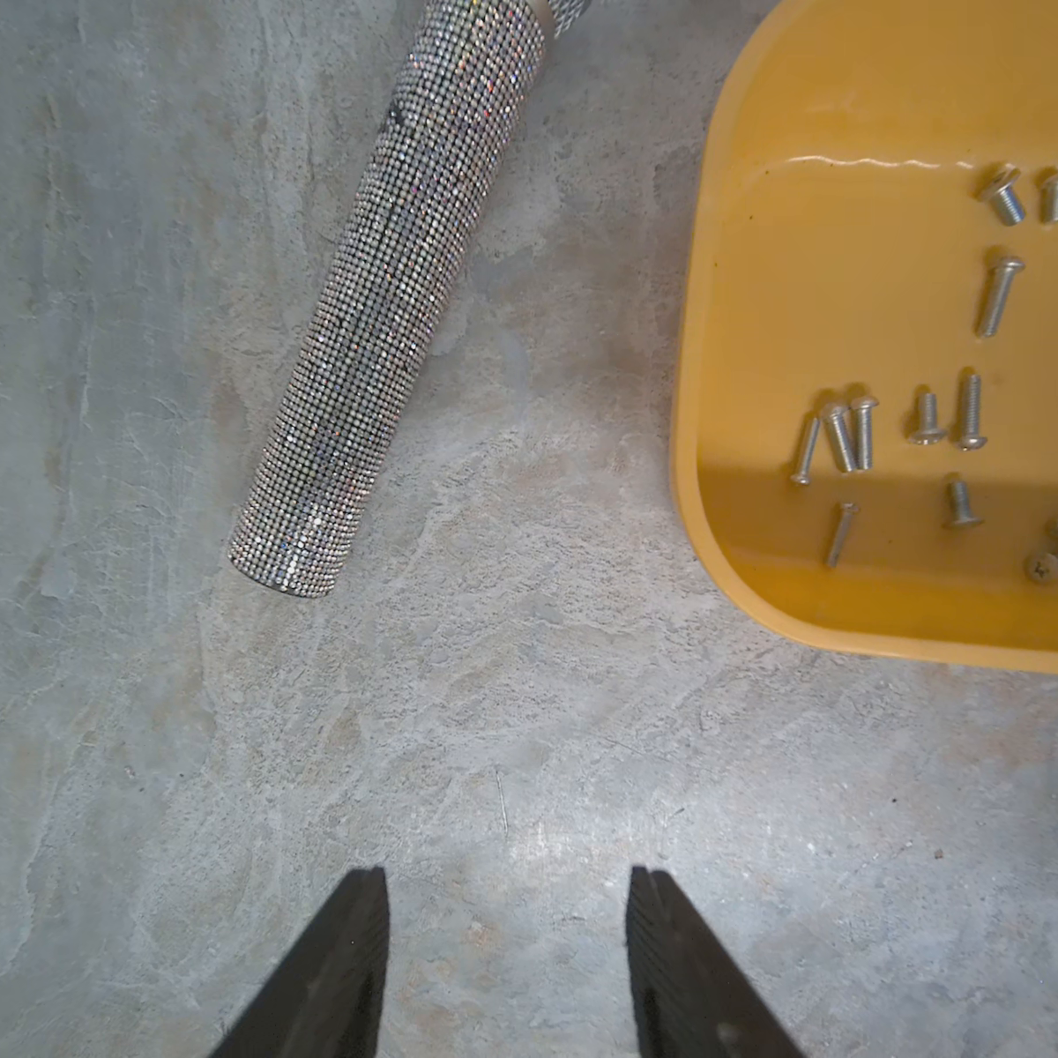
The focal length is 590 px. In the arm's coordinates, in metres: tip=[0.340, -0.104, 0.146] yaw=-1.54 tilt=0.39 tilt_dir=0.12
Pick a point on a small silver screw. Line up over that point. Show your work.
Small silver screw: at (1001, 192)
Going straight down, the gripper lands at: (527, 659)
Error right in the picture ≈ 0.157 m
Error up in the picture ≈ 0.151 m
Picture right, in the arm's axes = (cos(yaw), sin(yaw)) = (cos(-1.54), sin(-1.54)) = (0.031, -1.000)
Picture up, in the arm's axes = (-sin(yaw), cos(yaw)) = (1.000, 0.031)
Move = error right × picture right + error up × picture up = 0.157 × (0.031, -1.000) + 0.151 × (1.000, 0.031) = (0.156, -0.152) m
New position = tip + move = (0.340, -0.104) + (0.156, -0.152) = (0.496, -0.256) m
Length of the move = √(0.156² + (-0.152)²) = 0.218 m
Lined up already (within 0.02 m)? 0.218 ≥ 0.02, so no
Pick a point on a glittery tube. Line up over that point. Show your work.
Glittery tube: at (477, 56)
Going straight down, the gripper lands at: (527, 659)
Error right in the picture ≈ -0.014 m
Error up in the picture ≈ 0.178 m
Picture right, in the arm's axes = (cos(yaw), sin(yaw)) = (cos(-1.54), sin(-1.54)) = (0.031, -1.000)
Picture up, in the arm's axes = (-sin(yaw), cos(yaw)) = (1.000, 0.031)
Move = error right × picture right + error up × picture up = -0.014 × (0.031, -1.000) + 0.178 × (1.000, 0.031) = (0.178, 0.020) m
New position = tip + move = (0.340, -0.104) + (0.178, 0.020) = (0.518, -0.084) m
Length of the move = √(0.178² + 0.020²) = 0.179 m
Lined up already (within 0.02 m)? 0.179 ≥ 0.02, so no
